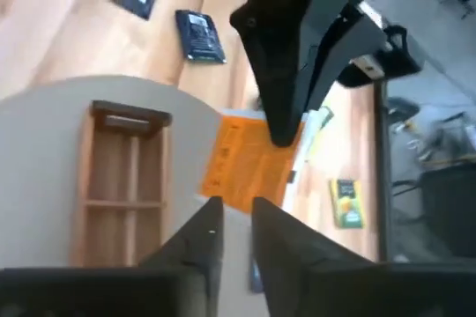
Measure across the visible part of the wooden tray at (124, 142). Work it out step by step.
Real size ~ 7.3 cm
Edges: (78, 182), (167, 189)
Size in pixels = sqrt((167 - 78)**2 + (189 - 182)**2) = 89 px
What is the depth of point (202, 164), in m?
0.341
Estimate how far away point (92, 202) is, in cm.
22.6
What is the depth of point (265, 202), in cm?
9.9
